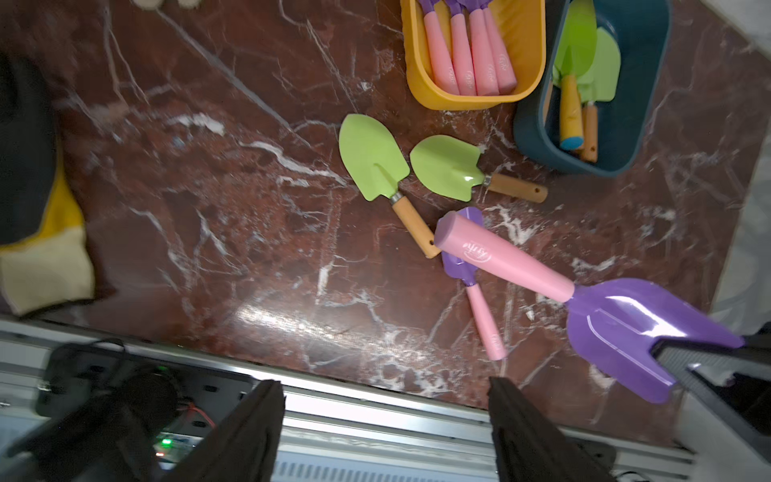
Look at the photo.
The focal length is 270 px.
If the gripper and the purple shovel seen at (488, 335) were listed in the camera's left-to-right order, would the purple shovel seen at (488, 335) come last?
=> Yes
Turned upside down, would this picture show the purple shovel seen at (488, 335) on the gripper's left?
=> Yes
